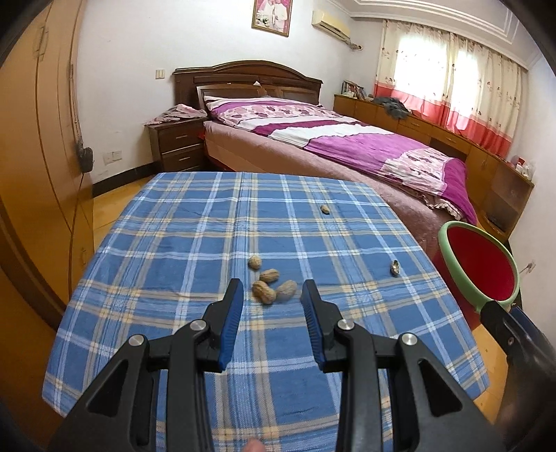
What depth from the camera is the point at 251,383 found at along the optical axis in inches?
6.26

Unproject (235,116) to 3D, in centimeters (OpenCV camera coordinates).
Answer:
(-32.8, -93.2, 155.5)

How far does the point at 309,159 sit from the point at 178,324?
0.964 metres

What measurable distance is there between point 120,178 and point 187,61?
4.125 ft

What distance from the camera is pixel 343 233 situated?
13.93 inches

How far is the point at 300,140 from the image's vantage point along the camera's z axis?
44.04 inches

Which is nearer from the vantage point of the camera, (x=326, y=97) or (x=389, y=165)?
(x=389, y=165)

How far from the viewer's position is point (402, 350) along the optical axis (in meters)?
0.058

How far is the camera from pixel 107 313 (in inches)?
7.25

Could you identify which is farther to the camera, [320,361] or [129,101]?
[129,101]

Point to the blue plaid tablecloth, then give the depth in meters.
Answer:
[174,250], 0.284 meters

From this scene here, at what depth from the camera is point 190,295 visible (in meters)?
0.230

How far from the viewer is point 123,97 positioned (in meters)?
1.187

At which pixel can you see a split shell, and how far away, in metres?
(395, 268), 0.287 metres

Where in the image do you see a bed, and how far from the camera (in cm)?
[348,146], 97.5 cm

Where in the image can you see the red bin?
(481, 266)

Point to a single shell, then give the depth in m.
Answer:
(325,209), 0.400 m

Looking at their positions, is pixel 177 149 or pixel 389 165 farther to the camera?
pixel 177 149

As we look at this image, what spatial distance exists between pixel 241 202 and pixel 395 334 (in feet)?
1.105

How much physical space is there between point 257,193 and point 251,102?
1820 millimetres

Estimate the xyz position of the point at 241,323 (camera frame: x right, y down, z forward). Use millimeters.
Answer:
(-36, 99, 211)

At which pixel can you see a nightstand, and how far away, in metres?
(177, 143), 1.497 metres

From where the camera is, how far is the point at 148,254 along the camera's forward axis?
27.0cm
